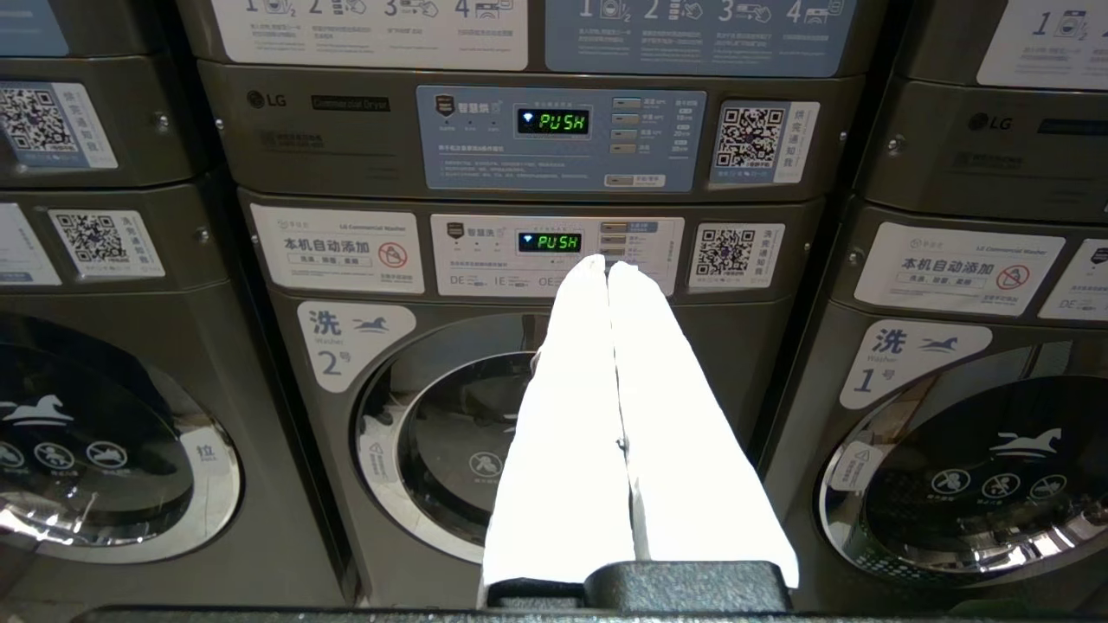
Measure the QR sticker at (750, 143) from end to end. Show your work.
Physical size ≈ 6.1 cm
Endpoints: (749, 168), (752, 107)
Apparent size = √((752 − 749)² + (168 − 107)²) = 61 px
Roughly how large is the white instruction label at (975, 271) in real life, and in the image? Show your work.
Physical size ≈ 19.4 cm
Endpoints: (866, 262), (1043, 278)
Apparent size = √((1043 − 866)² + (278 − 262)²) = 178 px
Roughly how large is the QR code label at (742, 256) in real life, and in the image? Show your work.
Physical size ≈ 10.1 cm
Endpoints: (692, 256), (776, 256)
Apparent size = 776 − 692 = 84 px
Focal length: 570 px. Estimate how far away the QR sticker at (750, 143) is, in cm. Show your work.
Depth = focal length × physical size ÷ apparent size = 570 × 6.1 ÷ 61 = 57.0 cm
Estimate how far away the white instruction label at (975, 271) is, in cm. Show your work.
Depth = focal length × physical size ÷ apparent size = 570 × 19.4 ÷ 178 = 62.1 cm
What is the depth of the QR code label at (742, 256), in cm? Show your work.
Depth = focal length × physical size ÷ apparent size = 570 × 10.1 ÷ 84 = 68.5 cm
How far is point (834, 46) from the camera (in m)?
0.537
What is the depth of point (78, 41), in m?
0.535
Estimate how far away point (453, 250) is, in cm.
64.5
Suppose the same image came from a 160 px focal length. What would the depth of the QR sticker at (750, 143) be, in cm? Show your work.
Depth = focal length × physical size ÷ apparent size = 160 × 6.1 ÷ 61 = 16.0 cm
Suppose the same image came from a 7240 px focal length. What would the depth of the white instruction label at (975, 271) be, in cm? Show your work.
Depth = focal length × physical size ÷ apparent size = 7240 × 19.4 ÷ 178 = 789.1 cm
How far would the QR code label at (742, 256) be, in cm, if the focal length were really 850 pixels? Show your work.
Depth = focal length × physical size ÷ apparent size = 850 × 10.1 ÷ 84 = 102.2 cm
